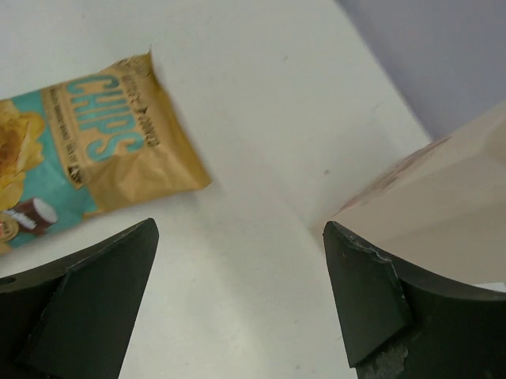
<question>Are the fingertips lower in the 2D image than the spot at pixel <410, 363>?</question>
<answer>No</answer>
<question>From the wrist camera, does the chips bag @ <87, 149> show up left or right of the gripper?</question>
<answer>Left</answer>
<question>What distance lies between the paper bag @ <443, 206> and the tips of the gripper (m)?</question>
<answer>0.161 m</answer>
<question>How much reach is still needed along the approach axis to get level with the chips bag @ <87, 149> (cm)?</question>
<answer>14.1 cm</answer>
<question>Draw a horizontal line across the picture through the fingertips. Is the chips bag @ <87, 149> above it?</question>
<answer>Yes</answer>
